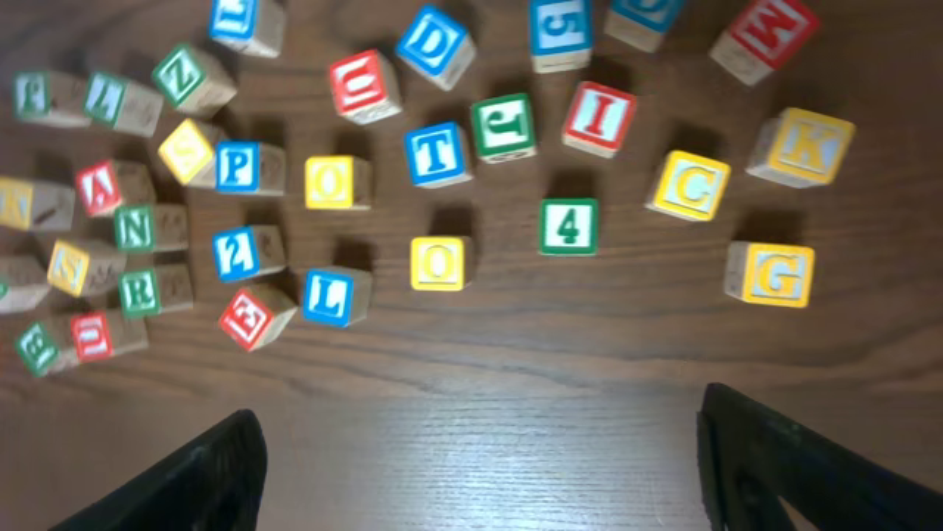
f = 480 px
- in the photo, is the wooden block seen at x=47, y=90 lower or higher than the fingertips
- Higher.
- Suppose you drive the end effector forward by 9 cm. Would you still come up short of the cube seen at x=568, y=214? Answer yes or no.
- Yes.
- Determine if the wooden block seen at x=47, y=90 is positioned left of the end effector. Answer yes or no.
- Yes.
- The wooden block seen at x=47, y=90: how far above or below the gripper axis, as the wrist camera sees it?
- 4.4 cm up.
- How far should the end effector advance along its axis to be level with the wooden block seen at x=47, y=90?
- About 26.4 cm.
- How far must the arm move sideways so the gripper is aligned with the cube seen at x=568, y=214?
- 5.3 cm to the right.
